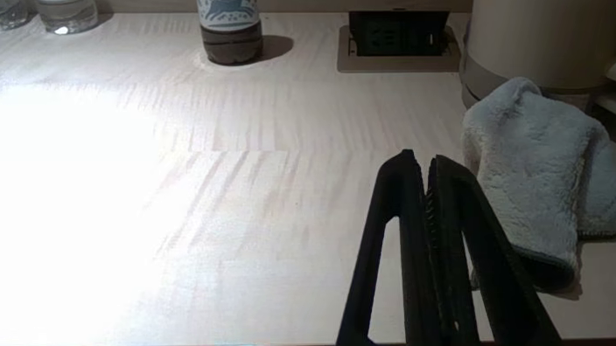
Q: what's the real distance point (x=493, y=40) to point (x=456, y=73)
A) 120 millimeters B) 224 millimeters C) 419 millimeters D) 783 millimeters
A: A) 120 millimeters
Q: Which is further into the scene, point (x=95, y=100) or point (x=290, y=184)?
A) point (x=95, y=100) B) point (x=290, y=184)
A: A) point (x=95, y=100)
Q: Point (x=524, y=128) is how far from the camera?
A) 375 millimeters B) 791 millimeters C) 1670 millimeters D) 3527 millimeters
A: A) 375 millimeters
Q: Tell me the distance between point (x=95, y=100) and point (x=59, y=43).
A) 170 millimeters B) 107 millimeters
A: A) 170 millimeters
